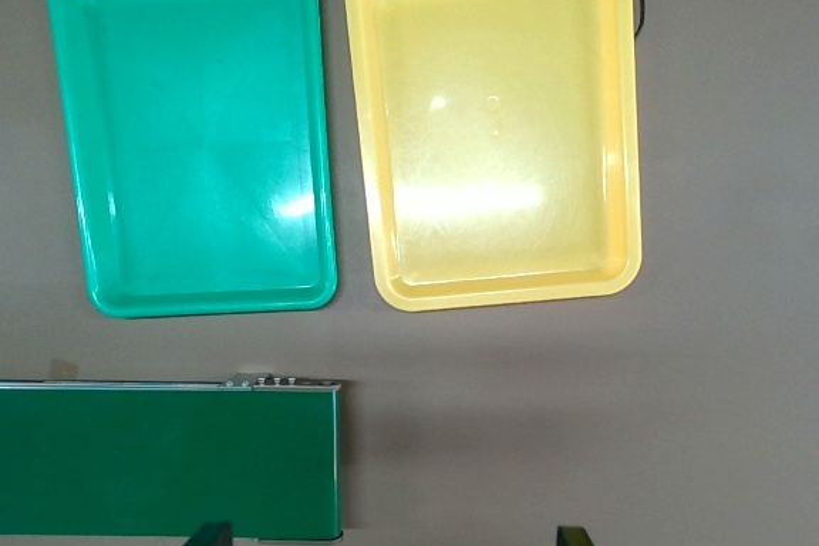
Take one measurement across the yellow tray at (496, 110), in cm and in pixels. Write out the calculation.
Real size ~ 26.3 cm
Edge pixels: (363, 153), (636, 143)
Size in pixels = sqrt((636 - 363)**2 + (153 - 143)**2) = 273 px
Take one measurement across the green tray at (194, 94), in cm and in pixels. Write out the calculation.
Real size ~ 25.0 cm
Edge pixels: (72, 160), (326, 142)
Size in pixels = sqrt((326 - 72)**2 + (160 - 142)**2) = 255 px
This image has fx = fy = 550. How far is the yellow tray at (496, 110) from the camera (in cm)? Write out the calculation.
Depth = focal length * real size / size in pixels = 550 * 26.3 / 273 = 53.0 cm
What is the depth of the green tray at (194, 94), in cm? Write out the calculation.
Depth = focal length * real size / size in pixels = 550 * 25.0 / 255 = 53.9 cm
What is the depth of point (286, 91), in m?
0.545
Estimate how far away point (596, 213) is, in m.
0.560
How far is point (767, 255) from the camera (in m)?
0.564
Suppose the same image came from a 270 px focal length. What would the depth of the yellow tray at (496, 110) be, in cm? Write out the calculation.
Depth = focal length * real size / size in pixels = 270 * 26.3 / 273 = 26.0 cm
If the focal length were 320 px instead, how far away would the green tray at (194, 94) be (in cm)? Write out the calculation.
Depth = focal length * real size / size in pixels = 320 * 25.0 / 255 = 31.4 cm
